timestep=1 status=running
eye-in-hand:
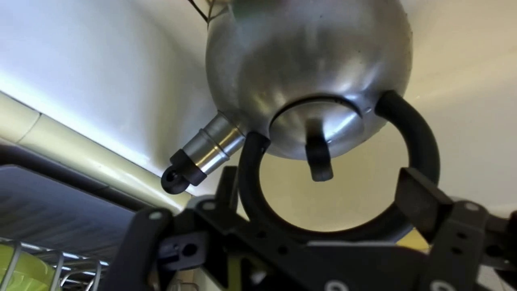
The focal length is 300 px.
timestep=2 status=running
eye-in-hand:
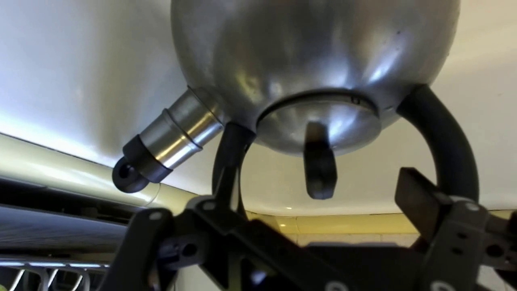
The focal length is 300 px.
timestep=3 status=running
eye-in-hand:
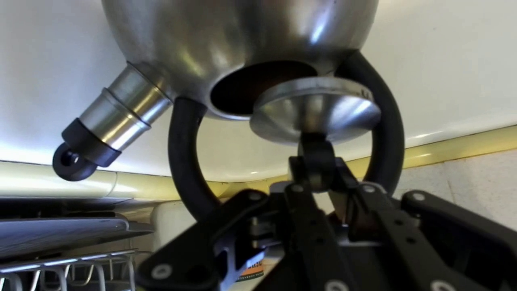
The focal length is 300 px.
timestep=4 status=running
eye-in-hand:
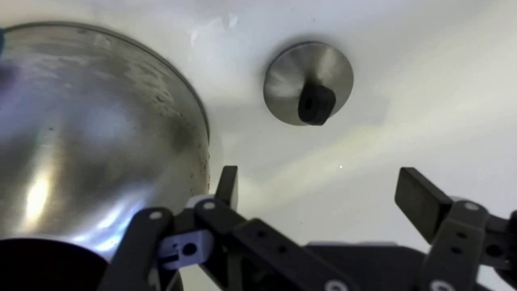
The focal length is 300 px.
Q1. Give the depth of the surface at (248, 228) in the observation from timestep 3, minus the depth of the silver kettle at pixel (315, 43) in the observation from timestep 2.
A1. -0.8 in

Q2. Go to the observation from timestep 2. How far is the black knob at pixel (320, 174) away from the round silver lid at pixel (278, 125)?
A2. roughly 1.4 in

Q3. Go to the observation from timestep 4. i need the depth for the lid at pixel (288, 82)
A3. roughly 9.5 in

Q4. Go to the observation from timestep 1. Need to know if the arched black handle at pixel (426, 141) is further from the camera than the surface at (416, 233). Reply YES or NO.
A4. NO

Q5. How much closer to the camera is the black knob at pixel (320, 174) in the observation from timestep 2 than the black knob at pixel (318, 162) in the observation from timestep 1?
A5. 2.3 in

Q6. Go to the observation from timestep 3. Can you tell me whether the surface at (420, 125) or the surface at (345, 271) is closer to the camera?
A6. the surface at (345, 271)

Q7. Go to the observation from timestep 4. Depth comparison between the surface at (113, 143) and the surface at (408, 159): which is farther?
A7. the surface at (408, 159)

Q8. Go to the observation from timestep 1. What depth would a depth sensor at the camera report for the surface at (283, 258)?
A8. roughly 3.2 in

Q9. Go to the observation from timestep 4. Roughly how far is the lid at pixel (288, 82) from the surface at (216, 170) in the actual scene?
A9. roughly 4.9 in

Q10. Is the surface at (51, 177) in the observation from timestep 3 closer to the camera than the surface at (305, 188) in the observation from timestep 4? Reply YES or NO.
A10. YES

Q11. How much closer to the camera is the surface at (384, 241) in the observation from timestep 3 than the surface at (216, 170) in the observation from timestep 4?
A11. 8.6 in

